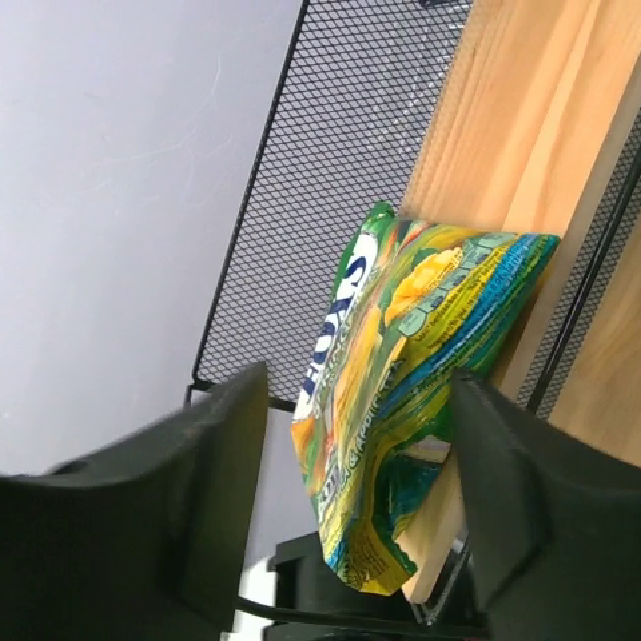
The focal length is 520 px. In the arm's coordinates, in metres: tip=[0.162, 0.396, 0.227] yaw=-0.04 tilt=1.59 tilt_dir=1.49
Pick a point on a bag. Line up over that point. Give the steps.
Bag: at (407, 387)
Going straight down, the gripper lands at: (413, 397)
Offset right in the picture ≈ -0.002 m
Offset up in the picture ≈ 0.004 m
Picture right, in the arm's axes = (cos(yaw), sin(yaw)) = (cos(-0.04), sin(-0.04)) = (0.999, -0.040)
Picture up, in the arm's axes = (-sin(yaw), cos(yaw)) = (0.040, 0.999)
Move = offset right × picture right + offset up × picture up = -0.002 × (0.999, -0.040) + 0.004 × (0.040, 0.999) = (-0.002, 0.004) m
New position = tip + move = (0.162, 0.396) + (-0.002, 0.004) = (0.160, 0.400) m
Length of the move = √((-0.002)² + 0.004²) = 0.004 m
Lined up before moving (within 0.02 m)? 0.004 < 0.02, so yes
